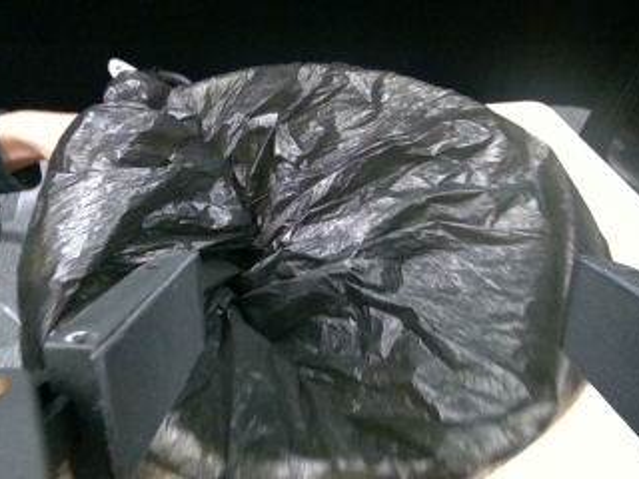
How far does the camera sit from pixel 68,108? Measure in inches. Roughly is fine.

46 inches

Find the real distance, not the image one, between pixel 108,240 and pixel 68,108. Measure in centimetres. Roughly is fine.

124 centimetres

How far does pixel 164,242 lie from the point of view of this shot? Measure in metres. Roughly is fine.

0.16 metres

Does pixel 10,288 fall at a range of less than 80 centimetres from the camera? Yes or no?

no

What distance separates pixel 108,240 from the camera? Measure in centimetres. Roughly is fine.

15 centimetres

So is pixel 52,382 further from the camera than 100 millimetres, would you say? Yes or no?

no

